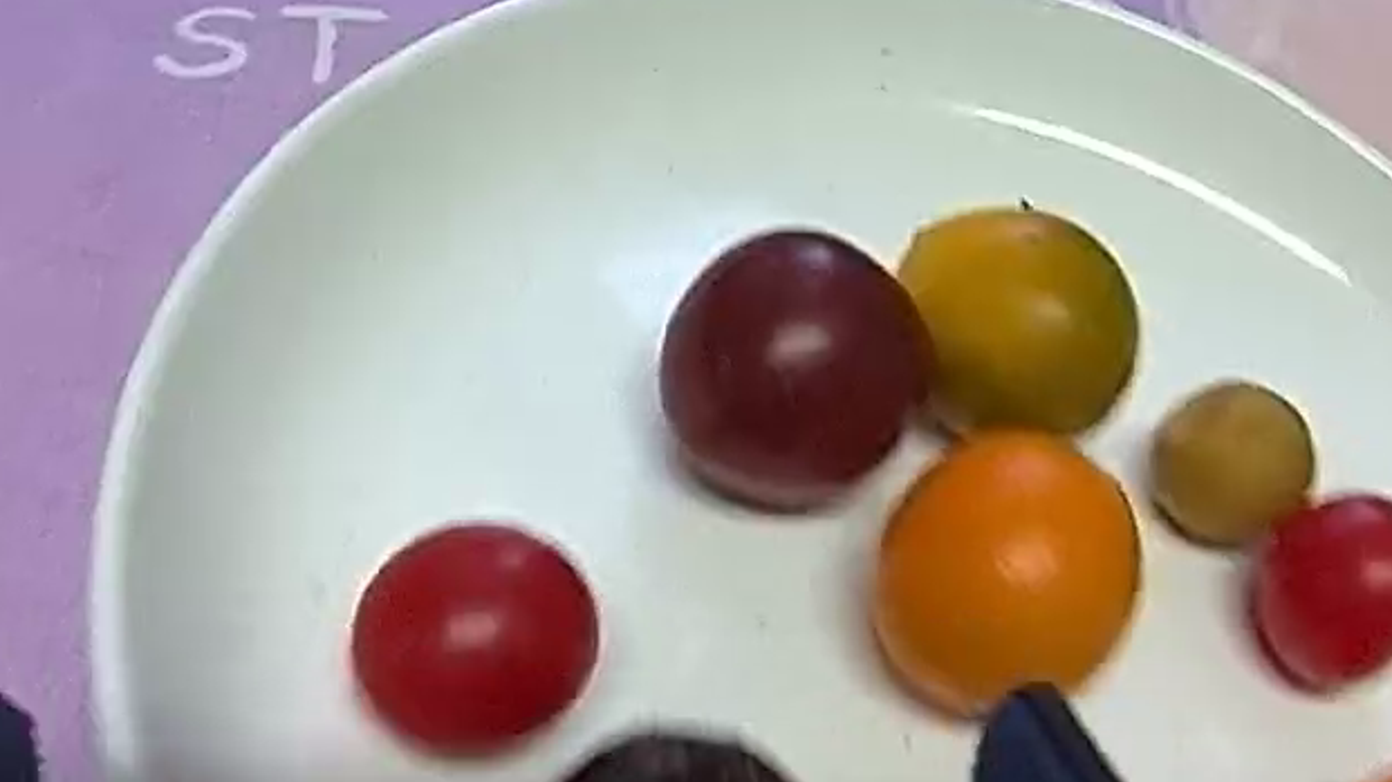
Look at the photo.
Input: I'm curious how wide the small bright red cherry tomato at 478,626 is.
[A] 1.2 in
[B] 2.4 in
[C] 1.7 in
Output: [A]
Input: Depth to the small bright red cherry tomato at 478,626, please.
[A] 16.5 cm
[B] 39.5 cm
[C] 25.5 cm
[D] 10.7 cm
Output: [A]
